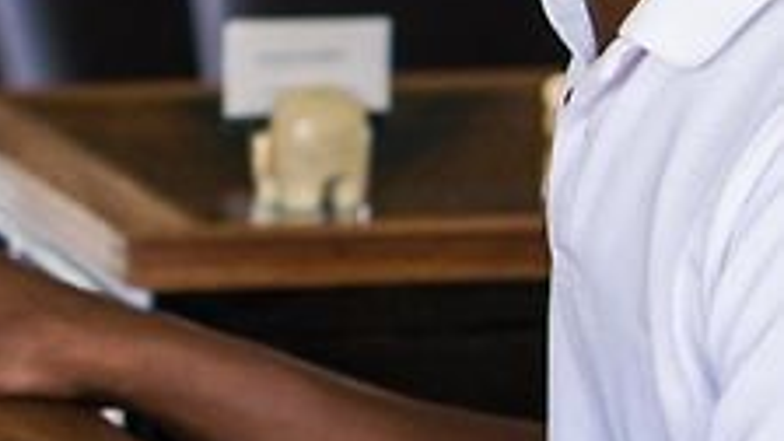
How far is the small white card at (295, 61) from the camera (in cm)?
287.9
